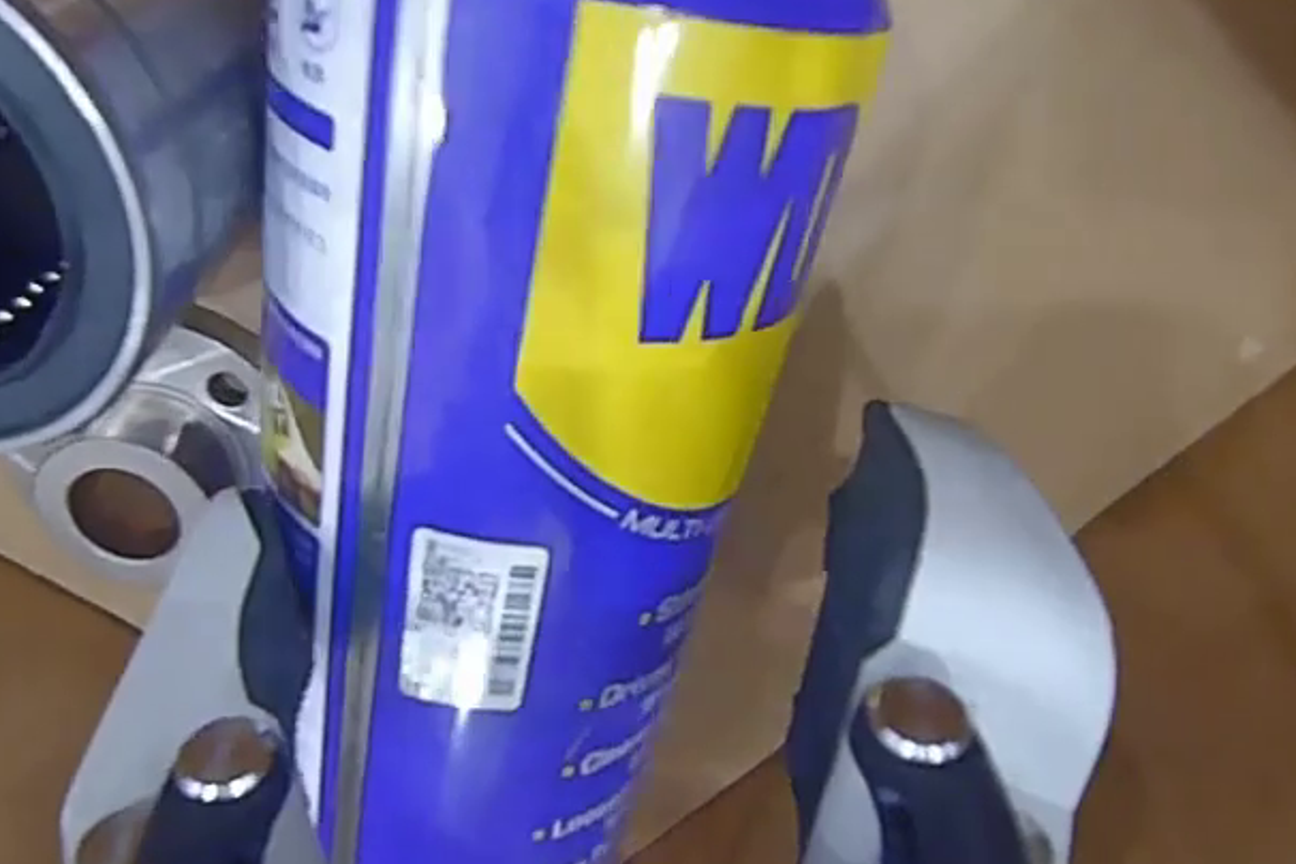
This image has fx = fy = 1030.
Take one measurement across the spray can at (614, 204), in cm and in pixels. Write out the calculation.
Physical size ~ 5.4 cm
Endpoints: (267, 198), (827, 208)
Size in pixels = sqrt((827 - 267)**2 + (208 - 198)**2) = 560 px
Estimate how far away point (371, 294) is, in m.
0.096
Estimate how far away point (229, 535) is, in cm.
11.1
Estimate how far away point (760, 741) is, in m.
0.221
